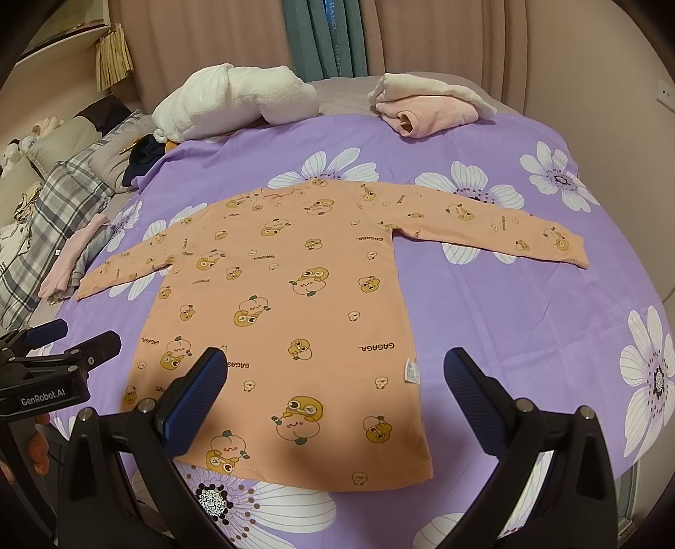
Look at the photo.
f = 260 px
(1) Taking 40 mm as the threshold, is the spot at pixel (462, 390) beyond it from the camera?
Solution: yes
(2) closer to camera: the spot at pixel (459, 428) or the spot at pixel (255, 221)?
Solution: spot at pixel (459, 428)
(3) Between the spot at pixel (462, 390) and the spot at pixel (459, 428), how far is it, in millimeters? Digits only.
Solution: 147
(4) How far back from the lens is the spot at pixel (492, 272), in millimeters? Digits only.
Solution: 295
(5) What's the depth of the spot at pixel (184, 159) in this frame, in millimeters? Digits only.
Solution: 586
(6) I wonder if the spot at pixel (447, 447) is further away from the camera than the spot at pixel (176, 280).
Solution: no
